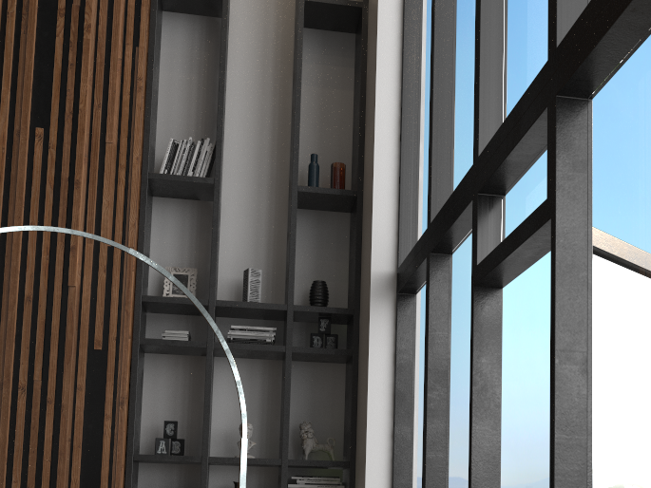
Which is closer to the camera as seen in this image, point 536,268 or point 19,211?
point 19,211

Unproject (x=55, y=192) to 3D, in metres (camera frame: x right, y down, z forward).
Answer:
(-1.67, -0.30, 5.45)

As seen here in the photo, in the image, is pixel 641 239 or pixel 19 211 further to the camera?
pixel 19 211

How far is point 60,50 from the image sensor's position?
18.7ft

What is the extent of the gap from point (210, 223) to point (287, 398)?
4.60ft

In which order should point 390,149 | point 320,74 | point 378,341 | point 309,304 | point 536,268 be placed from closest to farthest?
point 378,341 < point 390,149 < point 309,304 < point 320,74 < point 536,268

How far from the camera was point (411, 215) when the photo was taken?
5.34m

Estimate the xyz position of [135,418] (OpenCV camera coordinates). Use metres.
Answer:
(-1.21, 1.09, 5.24)

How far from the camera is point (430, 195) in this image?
4.48 m

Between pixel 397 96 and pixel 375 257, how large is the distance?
1070 mm

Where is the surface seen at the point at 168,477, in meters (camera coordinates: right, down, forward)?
(-1.06, 1.55, 5.46)

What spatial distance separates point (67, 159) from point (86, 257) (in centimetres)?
63

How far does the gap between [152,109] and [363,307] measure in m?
1.92

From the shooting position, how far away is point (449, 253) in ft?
14.5

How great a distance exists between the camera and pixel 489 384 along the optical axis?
3.36m

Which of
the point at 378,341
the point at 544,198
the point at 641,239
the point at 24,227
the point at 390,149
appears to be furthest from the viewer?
the point at 390,149

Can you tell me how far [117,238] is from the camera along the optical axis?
5.39 m

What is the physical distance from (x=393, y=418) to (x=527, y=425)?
20.4m

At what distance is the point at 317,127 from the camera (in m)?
6.31

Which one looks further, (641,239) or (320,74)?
(320,74)

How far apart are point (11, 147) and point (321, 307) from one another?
84.4 inches

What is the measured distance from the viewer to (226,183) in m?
6.11

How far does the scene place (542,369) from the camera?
80.2 ft
